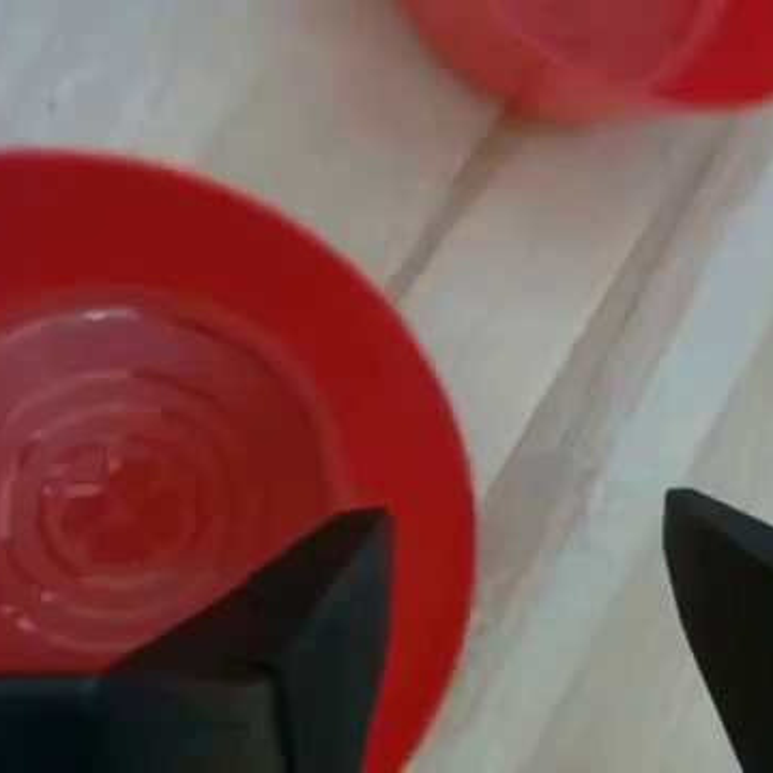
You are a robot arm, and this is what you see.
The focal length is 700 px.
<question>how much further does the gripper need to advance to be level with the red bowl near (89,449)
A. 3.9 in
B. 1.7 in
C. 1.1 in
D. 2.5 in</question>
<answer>C. 1.1 in</answer>
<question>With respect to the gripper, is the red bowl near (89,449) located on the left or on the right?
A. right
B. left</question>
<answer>B. left</answer>
